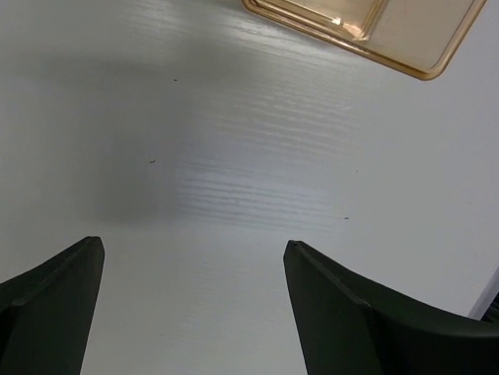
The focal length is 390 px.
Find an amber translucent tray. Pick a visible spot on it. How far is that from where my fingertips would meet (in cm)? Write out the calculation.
Where the fingertips would meet: at (190, 249), depth ≈ 14.9 cm
Amber translucent tray: at (401, 10), depth ≈ 18.9 cm
Forward = object depth - fingertip depth = 18.9 - 14.9 = 4.0 cm
Right of the fingertips ≈ 10.3 cm
Down from the fingertips ≈ -11.2 cm
Distance = √(forward² + right² + down²) = √(4.0² + 10.3² + (-11.2)²) = 15.7 cm
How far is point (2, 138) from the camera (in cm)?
21.9
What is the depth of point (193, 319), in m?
0.280
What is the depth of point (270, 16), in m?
0.191
